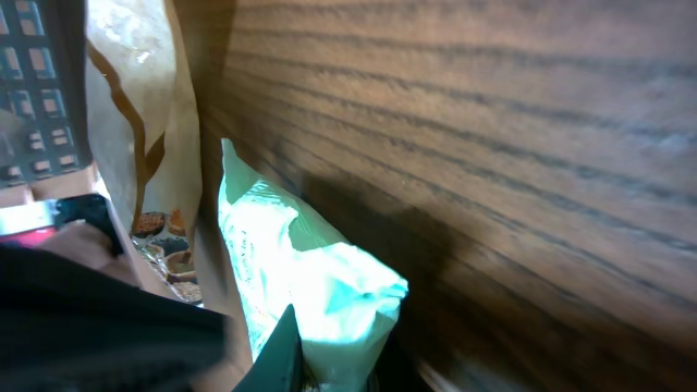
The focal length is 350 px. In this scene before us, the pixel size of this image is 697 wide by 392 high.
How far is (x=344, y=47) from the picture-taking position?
0.089 m

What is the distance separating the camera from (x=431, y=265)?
0.082 meters

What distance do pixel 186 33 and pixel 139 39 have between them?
0.141ft

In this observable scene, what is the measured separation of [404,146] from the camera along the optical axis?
8.1 cm

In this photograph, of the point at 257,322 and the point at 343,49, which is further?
the point at 257,322

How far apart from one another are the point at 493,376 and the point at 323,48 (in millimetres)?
89

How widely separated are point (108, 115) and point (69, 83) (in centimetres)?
26.0

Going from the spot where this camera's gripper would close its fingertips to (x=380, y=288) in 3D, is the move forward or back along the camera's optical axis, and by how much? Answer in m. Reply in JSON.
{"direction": "back", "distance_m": 0.024}

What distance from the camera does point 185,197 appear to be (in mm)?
183

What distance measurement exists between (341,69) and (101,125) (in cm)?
11.7

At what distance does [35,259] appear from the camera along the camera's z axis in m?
0.120

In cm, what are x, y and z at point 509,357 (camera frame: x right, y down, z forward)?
(3.3, 3.3, 7.1)

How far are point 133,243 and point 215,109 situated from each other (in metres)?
0.077

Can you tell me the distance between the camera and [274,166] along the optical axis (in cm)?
13.0

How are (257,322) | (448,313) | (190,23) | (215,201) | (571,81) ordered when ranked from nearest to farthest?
(571,81), (448,313), (257,322), (190,23), (215,201)

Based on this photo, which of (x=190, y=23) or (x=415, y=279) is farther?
(x=190, y=23)

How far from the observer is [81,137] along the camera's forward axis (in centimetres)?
36.8

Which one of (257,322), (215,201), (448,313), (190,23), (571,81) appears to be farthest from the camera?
(215,201)

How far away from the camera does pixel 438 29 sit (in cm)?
6.8

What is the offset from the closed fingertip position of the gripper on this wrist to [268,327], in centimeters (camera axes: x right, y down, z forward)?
(-2.2, 0.4, 0.9)

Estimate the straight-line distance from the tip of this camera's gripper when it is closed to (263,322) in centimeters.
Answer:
2.8

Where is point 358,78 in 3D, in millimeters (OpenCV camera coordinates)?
(3, -29, 88)

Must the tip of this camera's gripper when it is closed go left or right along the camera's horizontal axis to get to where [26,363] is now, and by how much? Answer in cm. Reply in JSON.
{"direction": "left", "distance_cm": 8.9}

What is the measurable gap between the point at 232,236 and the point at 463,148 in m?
0.071

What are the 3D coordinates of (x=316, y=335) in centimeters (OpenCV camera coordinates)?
(-0.6, 2.9, 7.3)

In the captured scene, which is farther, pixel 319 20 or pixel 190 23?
pixel 190 23

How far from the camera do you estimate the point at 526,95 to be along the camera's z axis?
58 mm
